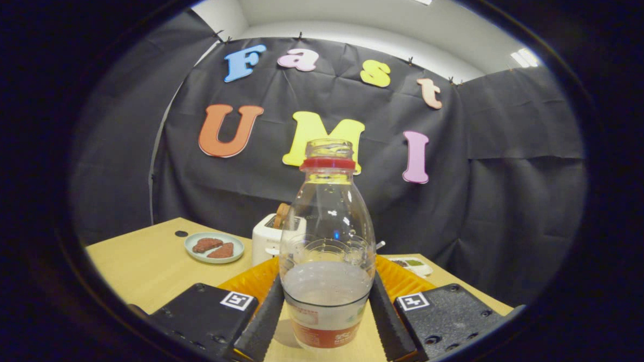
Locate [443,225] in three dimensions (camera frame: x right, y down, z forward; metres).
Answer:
(0.687, 0.285, 0.805)

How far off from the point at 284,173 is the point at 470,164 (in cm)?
108.7

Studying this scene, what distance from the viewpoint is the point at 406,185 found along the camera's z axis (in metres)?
0.787

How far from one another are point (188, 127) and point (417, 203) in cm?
128.2

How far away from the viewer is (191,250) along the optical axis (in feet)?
1.300

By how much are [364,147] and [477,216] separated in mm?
825

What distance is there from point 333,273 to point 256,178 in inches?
27.83

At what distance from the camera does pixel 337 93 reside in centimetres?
79.4

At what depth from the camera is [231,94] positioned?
2.432 feet

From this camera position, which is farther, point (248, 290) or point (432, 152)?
point (432, 152)

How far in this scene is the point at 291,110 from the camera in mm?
766

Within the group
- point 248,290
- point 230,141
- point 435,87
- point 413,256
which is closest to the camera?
point 248,290

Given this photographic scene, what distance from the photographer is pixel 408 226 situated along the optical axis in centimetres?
78.5

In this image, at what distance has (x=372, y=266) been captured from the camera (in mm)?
94

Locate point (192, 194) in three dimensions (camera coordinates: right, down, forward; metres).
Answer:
(-0.628, 0.066, 0.690)

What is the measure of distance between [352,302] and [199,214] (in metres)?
0.865

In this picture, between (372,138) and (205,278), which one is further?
(372,138)

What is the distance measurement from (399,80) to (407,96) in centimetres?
15.2

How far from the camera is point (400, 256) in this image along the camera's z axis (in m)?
0.614

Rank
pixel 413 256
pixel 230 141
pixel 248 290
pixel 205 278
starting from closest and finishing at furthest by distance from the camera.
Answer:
pixel 248 290 → pixel 205 278 → pixel 413 256 → pixel 230 141

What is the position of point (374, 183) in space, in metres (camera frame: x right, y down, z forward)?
(0.235, 0.014, 0.770)

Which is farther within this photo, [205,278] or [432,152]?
[432,152]

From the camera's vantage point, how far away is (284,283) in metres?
0.091
